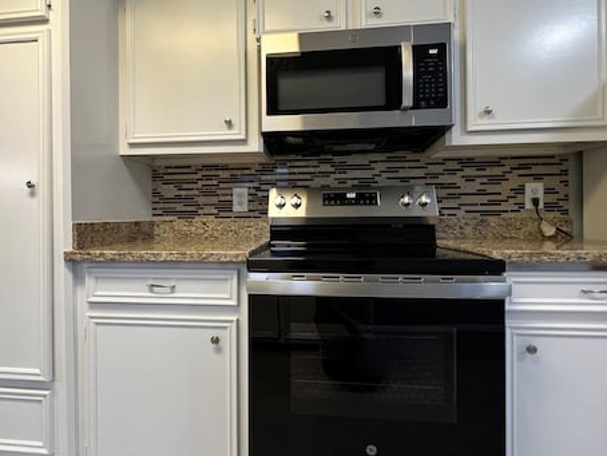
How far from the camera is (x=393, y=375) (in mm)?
1224

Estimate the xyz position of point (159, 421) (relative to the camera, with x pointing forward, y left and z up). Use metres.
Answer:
(1.40, 0.51, -0.68)

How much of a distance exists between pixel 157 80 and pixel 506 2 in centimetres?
145

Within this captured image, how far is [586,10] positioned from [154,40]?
1733mm

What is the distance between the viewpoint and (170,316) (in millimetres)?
1392

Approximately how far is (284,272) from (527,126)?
1.15 meters

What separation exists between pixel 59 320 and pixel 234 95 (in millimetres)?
1105

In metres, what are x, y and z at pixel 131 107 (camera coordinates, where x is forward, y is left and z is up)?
(1.74, 0.76, 0.53)

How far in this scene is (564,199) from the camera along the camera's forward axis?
75.8 inches

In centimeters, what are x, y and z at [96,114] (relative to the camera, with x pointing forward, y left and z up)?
(157, 84, 46)

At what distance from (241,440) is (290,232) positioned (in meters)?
0.77

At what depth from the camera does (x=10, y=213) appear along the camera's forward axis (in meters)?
1.39

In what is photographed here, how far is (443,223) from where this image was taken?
1939 millimetres

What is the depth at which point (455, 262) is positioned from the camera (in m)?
1.22

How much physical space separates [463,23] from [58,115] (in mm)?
1578

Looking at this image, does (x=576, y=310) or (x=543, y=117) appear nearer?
(x=576, y=310)

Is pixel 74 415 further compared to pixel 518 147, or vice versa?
pixel 518 147

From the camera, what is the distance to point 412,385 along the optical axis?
4.02 feet

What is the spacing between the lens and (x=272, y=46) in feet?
5.17

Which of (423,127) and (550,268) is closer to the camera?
(550,268)

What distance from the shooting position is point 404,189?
1.63 meters
